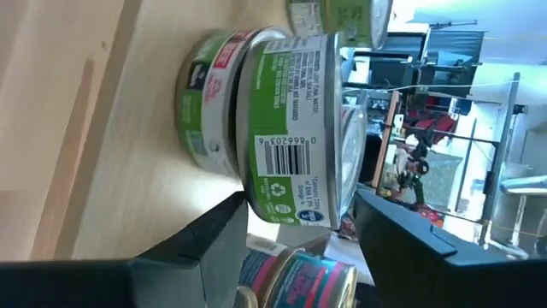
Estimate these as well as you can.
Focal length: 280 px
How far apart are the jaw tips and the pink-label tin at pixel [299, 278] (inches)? The gap from the gripper tips to the pink-label tin at pixel [299, 278] is around 4 inches.
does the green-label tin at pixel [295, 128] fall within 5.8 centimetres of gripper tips Yes.
